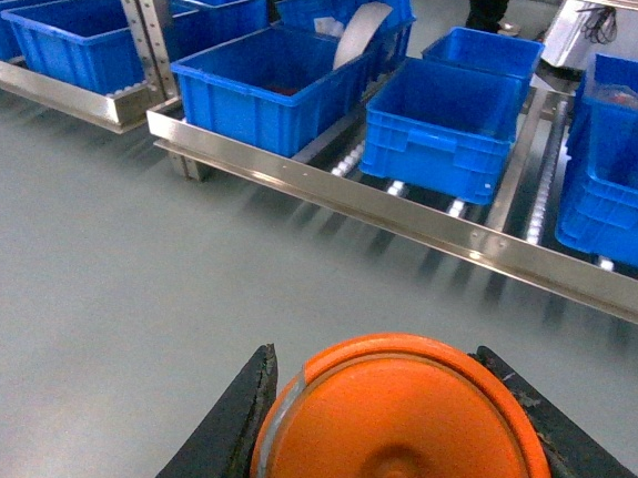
(1) I need to know which of pixel <345, 383> and pixel <192, 163> is farther from the camera.
Solution: pixel <192, 163>
(2) is pixel <181, 468> behind pixel <153, 48> depth-wise
(yes/no)
Solution: no
(3) How far does pixel <262, 119> lie from the point of view of this shot (centimeters)?
Solution: 106.4 cm
(4) Give the depth of pixel <340, 42> relative to the camera. Report lengths in centimeters.
Solution: 134.9 cm
(5) Depth reading at pixel <253, 421> (centimeters)?
Solution: 7.1 cm
(6) How far would I have to move to get from pixel <253, 421> to pixel <181, 468> in a straight line (centimeters)?
Solution: 1.2 cm
